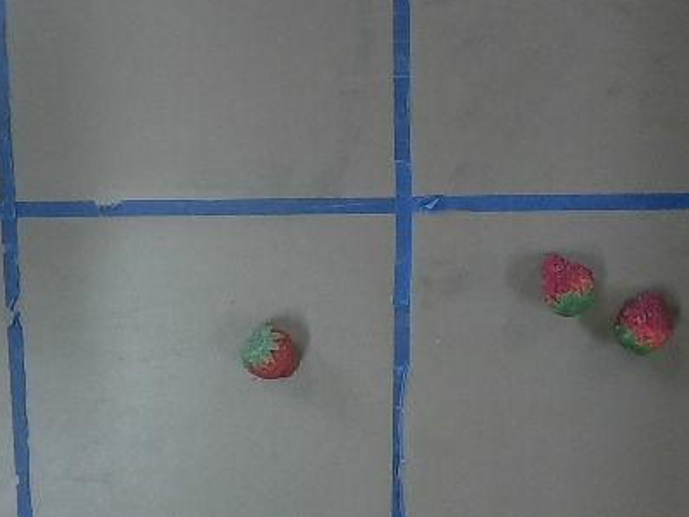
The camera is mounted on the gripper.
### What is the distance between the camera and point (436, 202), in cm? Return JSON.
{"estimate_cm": 48.4}

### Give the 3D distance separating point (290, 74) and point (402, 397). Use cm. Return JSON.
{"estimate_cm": 20.8}

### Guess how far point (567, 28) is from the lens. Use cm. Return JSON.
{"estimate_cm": 47.1}

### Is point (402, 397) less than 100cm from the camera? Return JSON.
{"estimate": true}

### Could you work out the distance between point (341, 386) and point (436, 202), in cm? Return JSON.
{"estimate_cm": 12.8}

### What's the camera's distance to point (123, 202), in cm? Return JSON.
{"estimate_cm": 48.3}

